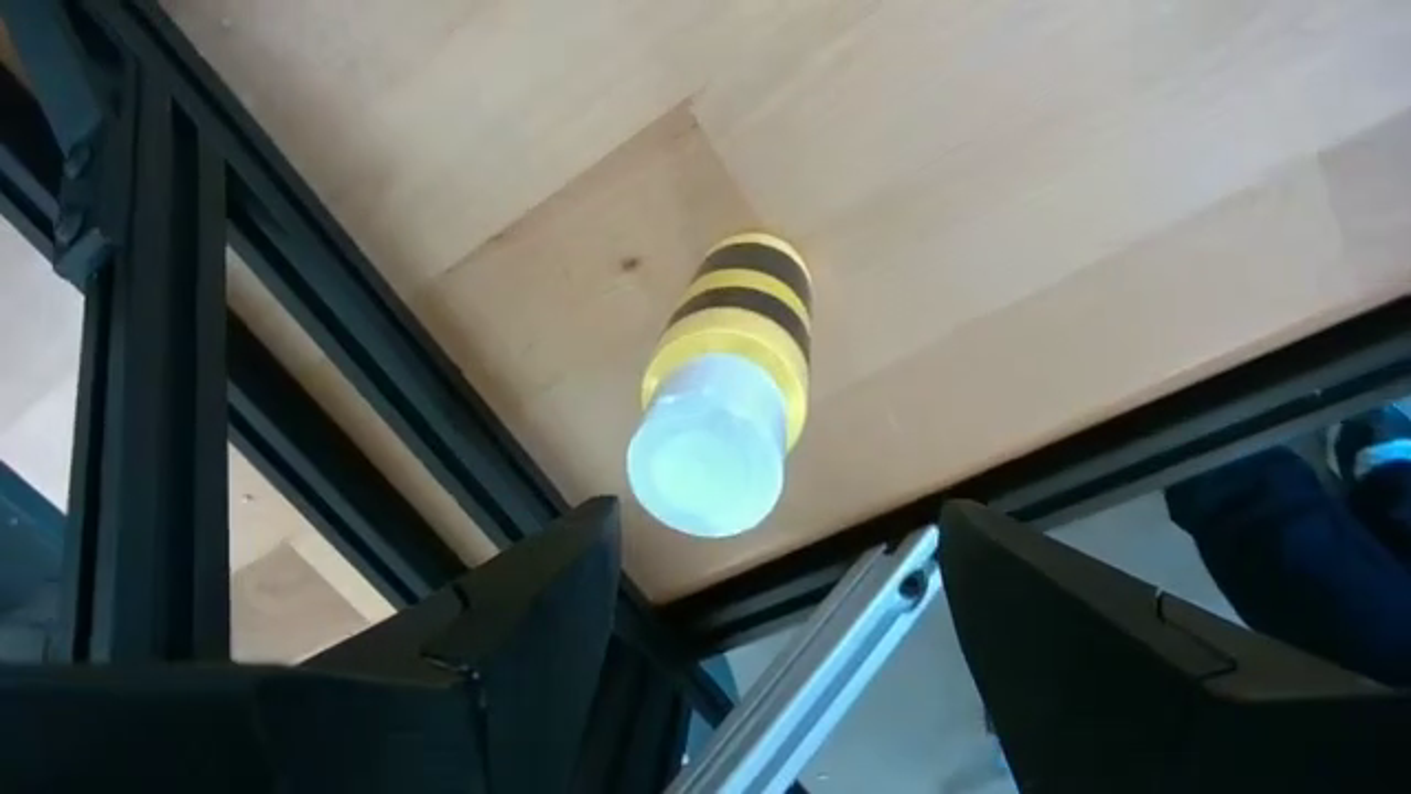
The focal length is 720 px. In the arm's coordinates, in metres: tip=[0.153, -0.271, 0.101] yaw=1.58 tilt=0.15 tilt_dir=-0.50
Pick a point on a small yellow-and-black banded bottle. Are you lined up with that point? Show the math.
Small yellow-and-black banded bottle: pixel (722, 395)
Spot straight below the gripper: (777, 487)
Error right in the picture ≈ -0.009 m
Error up in the picture ≈ 0.013 m
Picture right, in the arm's axes = (cos(yaw), sin(yaw)) = (cos(1.58), sin(1.58)) = (-0.009, 1.000)
Picture up, in the arm's axes = (-sin(yaw), cos(yaw)) = (-1.000, -0.009)
Move = error right × picture right + error up × picture up = -0.009 × (-0.009, 1.000) + 0.013 × (-1.000, -0.009) = (-0.013, -0.009) m
Goal = tip + move = (0.153, -0.271) + (-0.013, -0.009) = (0.140, -0.280) m
Length of the move = √((-0.013)² + (-0.009)²) = 0.016 m
Lined up (within 0.02 m)? 0.016 < 0.02, so yes
